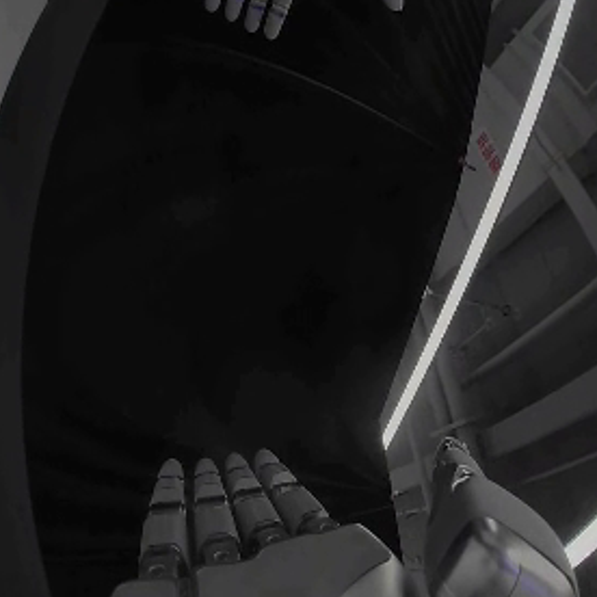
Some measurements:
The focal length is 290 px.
The segment joining the surface at (x=552, y=193) and the surface at (x=576, y=390) has a length of 1364 millimeters.
The surface at (x=345, y=33) has a depth from the camera of 719 millimeters.
The depth of the surface at (x=548, y=143) is 1558 millimeters.
In this image, the depth of the surface at (x=366, y=70) is roughly 780 millimeters.
The photo places the surface at (x=552, y=193) at a depth of 1766 millimeters.
Seen from the camera, the surface at (x=576, y=390) lies further off than the surface at (x=312, y=87) by about 946 millimeters.
The distance from the camera to the surface at (x=429, y=89) is 904 millimeters.
